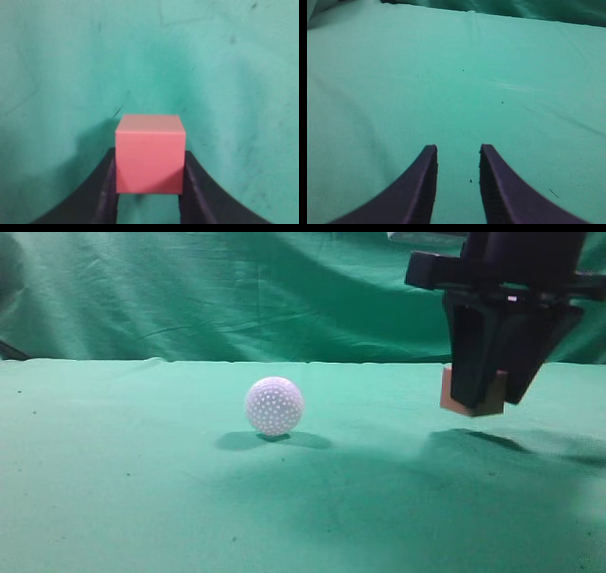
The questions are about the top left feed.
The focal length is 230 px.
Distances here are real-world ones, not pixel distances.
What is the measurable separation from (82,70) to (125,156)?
0.264 ft

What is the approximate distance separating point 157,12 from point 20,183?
0.508 feet

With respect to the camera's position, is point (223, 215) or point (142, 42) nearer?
point (223, 215)

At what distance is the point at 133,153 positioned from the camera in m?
0.106

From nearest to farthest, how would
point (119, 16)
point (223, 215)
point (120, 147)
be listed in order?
point (223, 215) → point (120, 147) → point (119, 16)

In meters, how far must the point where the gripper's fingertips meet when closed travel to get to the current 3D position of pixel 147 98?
0.047

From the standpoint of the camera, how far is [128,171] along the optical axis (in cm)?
10.7

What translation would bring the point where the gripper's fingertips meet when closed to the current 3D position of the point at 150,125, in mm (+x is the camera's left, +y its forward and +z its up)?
(-1, -5, 14)

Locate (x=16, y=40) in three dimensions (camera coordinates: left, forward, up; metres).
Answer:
(0.091, 0.157, 0.043)

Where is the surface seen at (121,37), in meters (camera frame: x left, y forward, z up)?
(0.019, 0.155, 0.045)

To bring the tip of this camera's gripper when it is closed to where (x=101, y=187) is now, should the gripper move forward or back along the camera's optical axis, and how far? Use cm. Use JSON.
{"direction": "back", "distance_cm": 4.1}

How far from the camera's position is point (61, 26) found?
6.12 inches

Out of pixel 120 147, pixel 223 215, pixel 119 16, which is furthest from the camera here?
pixel 119 16

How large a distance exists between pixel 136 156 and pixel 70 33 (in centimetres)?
9.9

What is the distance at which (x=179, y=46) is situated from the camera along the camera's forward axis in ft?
0.507

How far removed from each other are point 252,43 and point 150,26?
2.69 inches

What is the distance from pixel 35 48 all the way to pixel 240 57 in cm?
13.9

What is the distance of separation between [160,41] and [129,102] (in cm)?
4.6

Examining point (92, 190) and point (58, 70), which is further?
point (58, 70)

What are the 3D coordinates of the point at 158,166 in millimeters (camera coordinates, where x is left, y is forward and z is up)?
(-4, 107, -29)

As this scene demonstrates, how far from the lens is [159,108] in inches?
6.20

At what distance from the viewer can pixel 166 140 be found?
0.346 feet

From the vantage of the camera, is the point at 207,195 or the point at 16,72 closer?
the point at 207,195

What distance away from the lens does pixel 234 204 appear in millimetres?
73

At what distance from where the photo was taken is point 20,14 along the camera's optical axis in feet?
0.510

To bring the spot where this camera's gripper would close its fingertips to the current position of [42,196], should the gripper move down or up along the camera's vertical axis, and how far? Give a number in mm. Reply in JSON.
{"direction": "down", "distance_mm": 42}

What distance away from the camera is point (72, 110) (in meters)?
0.160
